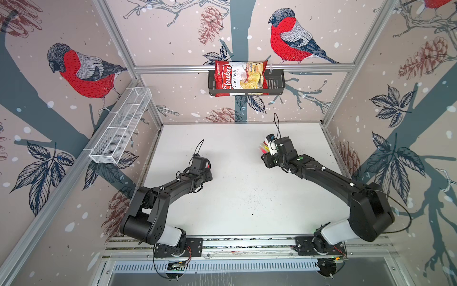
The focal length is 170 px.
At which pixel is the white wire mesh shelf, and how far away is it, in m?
(133, 105), 0.892 m
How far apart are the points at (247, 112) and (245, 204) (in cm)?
61.9
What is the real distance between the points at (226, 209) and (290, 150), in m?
0.44
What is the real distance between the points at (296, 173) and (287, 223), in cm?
34.2
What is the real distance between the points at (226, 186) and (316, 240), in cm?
47.8
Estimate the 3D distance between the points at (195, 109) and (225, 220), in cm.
72.9
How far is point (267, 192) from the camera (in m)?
0.91
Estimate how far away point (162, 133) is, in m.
1.19
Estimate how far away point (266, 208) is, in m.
0.86
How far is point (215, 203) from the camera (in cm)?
86.9
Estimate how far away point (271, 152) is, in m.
0.78
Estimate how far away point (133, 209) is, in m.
0.46
